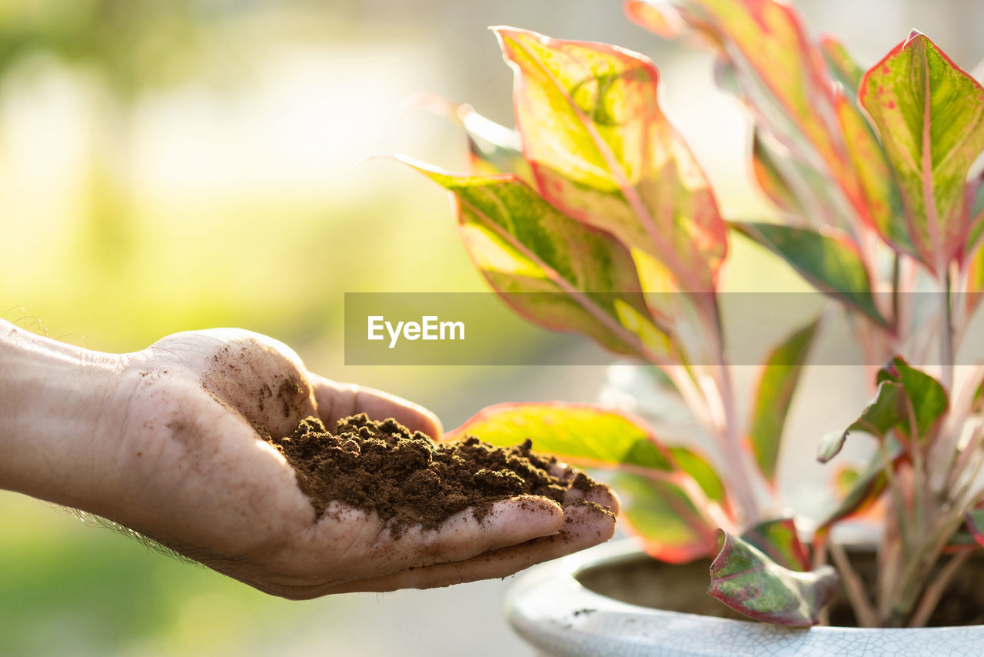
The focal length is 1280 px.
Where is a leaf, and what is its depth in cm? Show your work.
Location: (551, 264)
Endpoints: (397, 158), (669, 357)
Size in the image = √((669 - 397)² + (357 - 158)²) = 337 px
True size ≈ 11.5 cm
Distance = focal length · true size / size in the image = 1280 · 11.5 / 337 = 43.7 cm
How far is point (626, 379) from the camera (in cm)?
51.9
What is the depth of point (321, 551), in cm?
38.1
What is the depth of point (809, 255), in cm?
43.0
